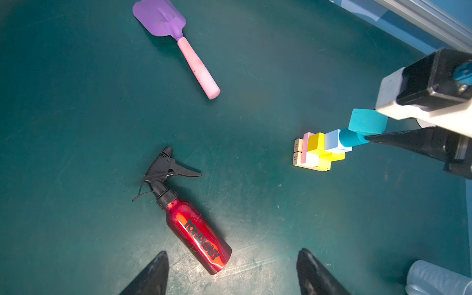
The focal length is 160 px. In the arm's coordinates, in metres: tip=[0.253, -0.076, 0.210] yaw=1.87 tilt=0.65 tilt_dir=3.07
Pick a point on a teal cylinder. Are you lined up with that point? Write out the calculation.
Teal cylinder: at (350, 139)
Spot straight below the gripper: (201, 215)
Offset right in the picture ~ 0.217 m
Offset up in the picture ~ 0.106 m
Picture right, in the arm's axes = (cos(yaw), sin(yaw)) = (cos(1.87), sin(1.87)) = (-0.295, 0.956)
Picture up, in the arm's axes = (-sin(yaw), cos(yaw)) = (-0.956, -0.295)
Move = offset right * picture right + offset up * picture up = 0.217 * (-0.295, 0.956) + 0.106 * (-0.956, -0.295) = (-0.165, 0.176) m
Goal = tip + move = (0.253, -0.076) + (-0.165, 0.176) = (0.088, 0.100) m
Length of the move = sqrt((-0.165)**2 + 0.176**2) = 0.241 m
Lined up (within 0.02 m)? 0.241 >= 0.02, so no
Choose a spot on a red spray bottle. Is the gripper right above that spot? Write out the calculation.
Red spray bottle: at (197, 235)
Spot straight below the gripper: (201, 215)
Offset right in the picture ~ -0.006 m
Offset up in the picture ~ -0.024 m
Picture right, in the arm's axes = (cos(yaw), sin(yaw)) = (cos(1.87), sin(1.87)) = (-0.295, 0.956)
Picture up, in the arm's axes = (-sin(yaw), cos(yaw)) = (-0.956, -0.295)
Move = offset right * picture right + offset up * picture up = -0.006 * (-0.295, 0.956) + (-0.024) * (-0.956, -0.295) = (0.025, 0.001) m
Goal = tip + move = (0.253, -0.076) + (0.025, 0.001) = (0.278, -0.075) m
Length of the move = sqrt(0.025**2 + 0.001**2) = 0.025 m
Lined up (within 0.02 m)? 0.025 >= 0.02, so no
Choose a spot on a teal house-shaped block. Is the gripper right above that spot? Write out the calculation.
Teal house-shaped block: at (366, 123)
Spot straight below the gripper: (201, 215)
Offset right in the picture ~ 0.196 m
Offset up in the picture ~ 0.114 m
Picture right, in the arm's axes = (cos(yaw), sin(yaw)) = (cos(1.87), sin(1.87)) = (-0.295, 0.956)
Picture up, in the arm's axes = (-sin(yaw), cos(yaw)) = (-0.956, -0.295)
Move = offset right * picture right + offset up * picture up = 0.196 * (-0.295, 0.956) + 0.114 * (-0.956, -0.295) = (-0.167, 0.154) m
Goal = tip + move = (0.253, -0.076) + (-0.167, 0.154) = (0.086, 0.078) m
Length of the move = sqrt((-0.167)**2 + 0.154**2) = 0.227 m
Lined up (within 0.02 m)? 0.227 >= 0.02, so no
